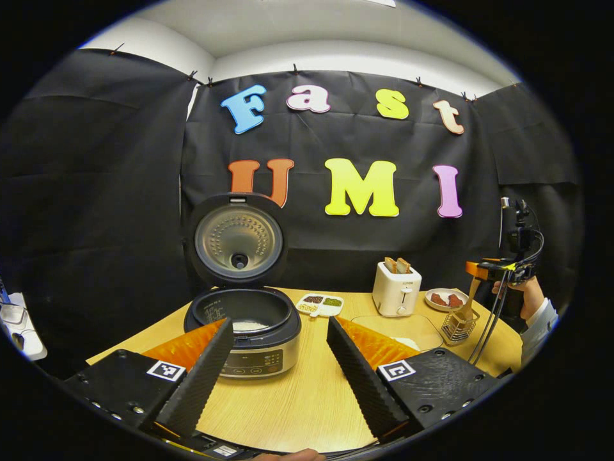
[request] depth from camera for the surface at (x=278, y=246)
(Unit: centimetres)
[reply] 45.2 cm.
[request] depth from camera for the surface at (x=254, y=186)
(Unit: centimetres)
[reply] 90.9 cm.
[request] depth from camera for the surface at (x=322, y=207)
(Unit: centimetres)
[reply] 91.3 cm.
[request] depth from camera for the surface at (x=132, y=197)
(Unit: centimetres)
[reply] 62.4 cm.
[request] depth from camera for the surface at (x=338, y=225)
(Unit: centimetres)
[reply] 91.4 cm.
